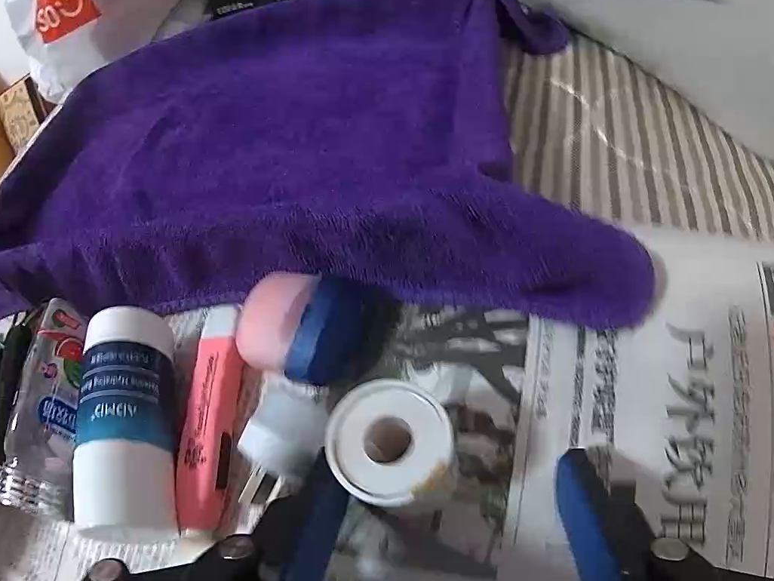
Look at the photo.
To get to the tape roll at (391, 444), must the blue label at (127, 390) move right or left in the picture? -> Right.
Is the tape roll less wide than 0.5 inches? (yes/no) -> No.
